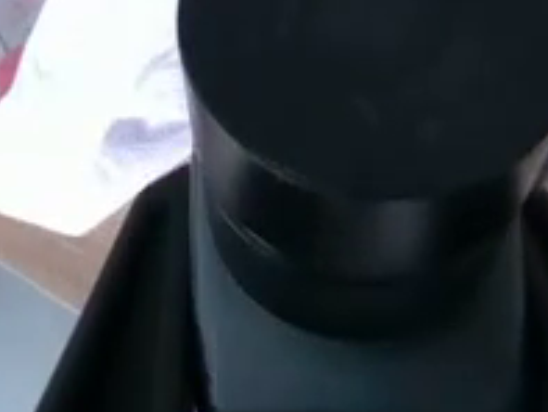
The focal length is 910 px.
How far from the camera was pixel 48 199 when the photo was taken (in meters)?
0.457

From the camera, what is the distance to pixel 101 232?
48.4 centimetres

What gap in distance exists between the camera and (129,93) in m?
0.410

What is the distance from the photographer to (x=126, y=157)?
44.6cm

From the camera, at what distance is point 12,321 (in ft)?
5.017

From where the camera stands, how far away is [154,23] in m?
0.395

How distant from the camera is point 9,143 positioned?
1.342 feet

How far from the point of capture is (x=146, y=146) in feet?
1.461

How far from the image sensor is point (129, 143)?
437mm
